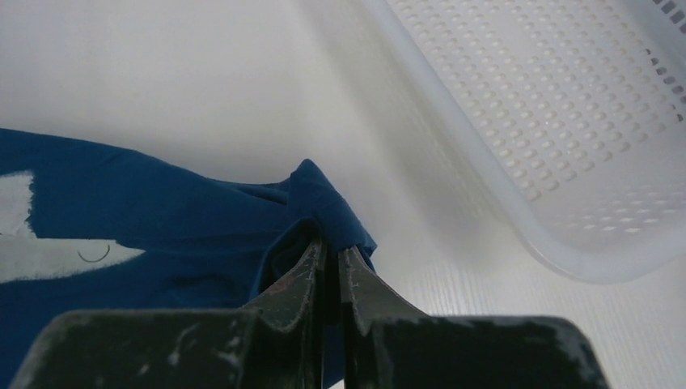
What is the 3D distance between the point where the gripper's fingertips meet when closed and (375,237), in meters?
0.12

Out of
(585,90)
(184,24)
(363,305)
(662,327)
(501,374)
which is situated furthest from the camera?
(184,24)

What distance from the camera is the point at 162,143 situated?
303 millimetres

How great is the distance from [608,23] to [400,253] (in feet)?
0.88

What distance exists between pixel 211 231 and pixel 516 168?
23.9 centimetres

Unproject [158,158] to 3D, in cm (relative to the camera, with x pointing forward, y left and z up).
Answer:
(30.0, 15.9, 3.3)

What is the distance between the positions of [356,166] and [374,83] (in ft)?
0.25

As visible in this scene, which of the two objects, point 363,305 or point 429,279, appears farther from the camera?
point 429,279

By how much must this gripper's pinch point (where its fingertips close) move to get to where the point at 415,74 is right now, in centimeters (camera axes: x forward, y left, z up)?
(4.3, -4.4, 8.8)

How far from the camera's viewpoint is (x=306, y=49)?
1.033 ft

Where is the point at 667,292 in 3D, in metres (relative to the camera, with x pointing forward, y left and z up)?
(0.243, -0.228, -0.067)

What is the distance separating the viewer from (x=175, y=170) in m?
0.26

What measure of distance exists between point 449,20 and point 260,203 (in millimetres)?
231

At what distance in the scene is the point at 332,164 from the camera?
0.29 metres

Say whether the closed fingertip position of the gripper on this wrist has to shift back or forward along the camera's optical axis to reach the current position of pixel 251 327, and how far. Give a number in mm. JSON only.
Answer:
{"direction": "back", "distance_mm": 115}

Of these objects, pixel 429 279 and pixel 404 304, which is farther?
pixel 429 279

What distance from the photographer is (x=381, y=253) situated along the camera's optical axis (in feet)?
0.87

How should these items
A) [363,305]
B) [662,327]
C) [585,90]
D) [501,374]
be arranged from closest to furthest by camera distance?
[501,374] → [363,305] → [662,327] → [585,90]

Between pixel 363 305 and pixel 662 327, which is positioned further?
pixel 662 327

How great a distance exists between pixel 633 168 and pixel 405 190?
0.18 meters

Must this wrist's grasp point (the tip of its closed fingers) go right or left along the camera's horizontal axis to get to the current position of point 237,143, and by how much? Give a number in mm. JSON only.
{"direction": "left", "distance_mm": 86}

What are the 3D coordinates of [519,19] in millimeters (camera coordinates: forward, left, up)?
(305, -156, 157)

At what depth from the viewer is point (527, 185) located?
0.27m

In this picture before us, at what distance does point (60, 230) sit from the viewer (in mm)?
287

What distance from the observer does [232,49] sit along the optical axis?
321 millimetres

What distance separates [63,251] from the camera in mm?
286

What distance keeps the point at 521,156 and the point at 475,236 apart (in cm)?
7.5
